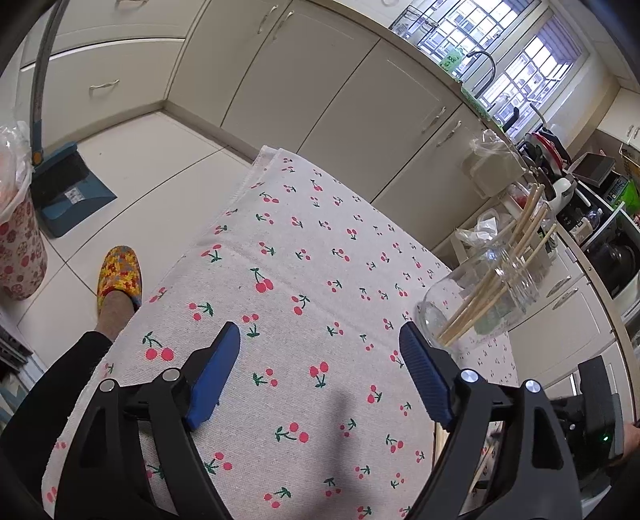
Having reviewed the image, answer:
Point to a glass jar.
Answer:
(480, 296)

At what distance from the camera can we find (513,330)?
78.5cm

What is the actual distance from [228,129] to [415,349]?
44.01 inches

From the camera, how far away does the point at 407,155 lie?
2.737 feet

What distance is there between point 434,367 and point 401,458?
110mm

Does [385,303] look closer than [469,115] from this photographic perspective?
Yes

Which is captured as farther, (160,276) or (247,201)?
(160,276)

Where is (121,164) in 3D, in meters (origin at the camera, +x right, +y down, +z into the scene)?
(-0.685, -0.333, 0.608)

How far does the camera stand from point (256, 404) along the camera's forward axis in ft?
0.345

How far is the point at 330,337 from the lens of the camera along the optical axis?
0.158m

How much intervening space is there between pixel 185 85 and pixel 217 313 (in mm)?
1196

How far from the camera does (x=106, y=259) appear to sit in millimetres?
388

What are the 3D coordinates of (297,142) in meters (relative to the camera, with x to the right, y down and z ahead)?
(-0.083, -0.473, 0.910)

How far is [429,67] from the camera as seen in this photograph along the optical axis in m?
0.594

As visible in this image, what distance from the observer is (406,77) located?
647 mm

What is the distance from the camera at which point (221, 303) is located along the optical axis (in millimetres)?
128

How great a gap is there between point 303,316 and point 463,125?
0.928 meters

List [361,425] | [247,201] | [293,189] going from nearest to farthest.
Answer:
1. [361,425]
2. [247,201]
3. [293,189]
